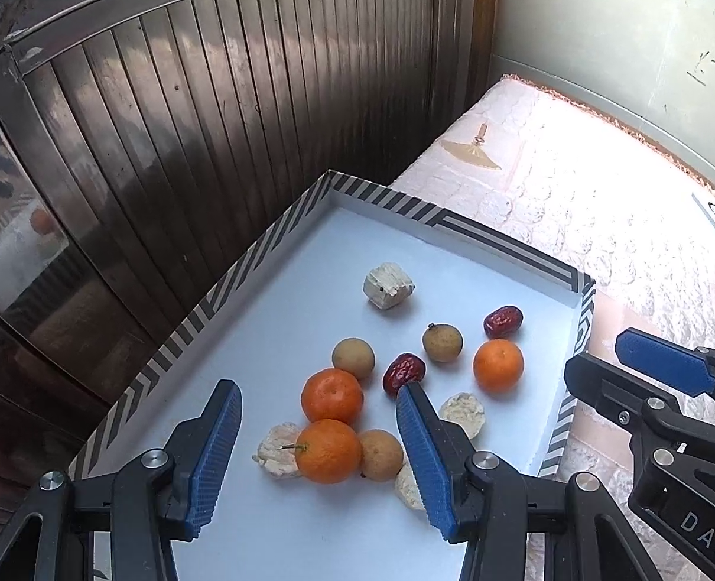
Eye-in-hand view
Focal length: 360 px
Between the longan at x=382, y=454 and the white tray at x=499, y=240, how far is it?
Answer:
16.8 cm
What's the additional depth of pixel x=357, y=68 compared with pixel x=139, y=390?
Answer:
21.0 cm
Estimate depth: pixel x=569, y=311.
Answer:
24.8 cm
